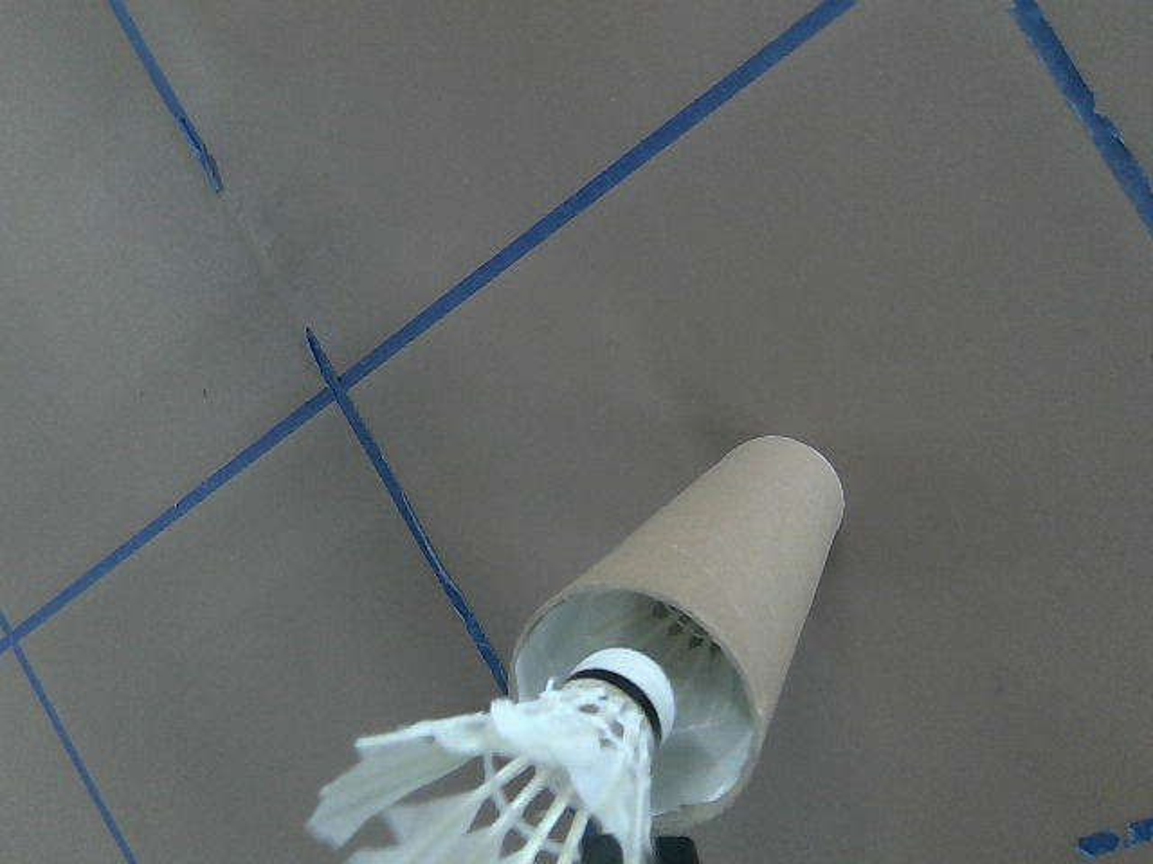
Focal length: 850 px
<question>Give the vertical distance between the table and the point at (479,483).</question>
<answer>0.0 inches</answer>
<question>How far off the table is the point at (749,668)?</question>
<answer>8.8 inches</answer>
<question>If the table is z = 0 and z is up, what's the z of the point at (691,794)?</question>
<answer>8.7 inches</answer>
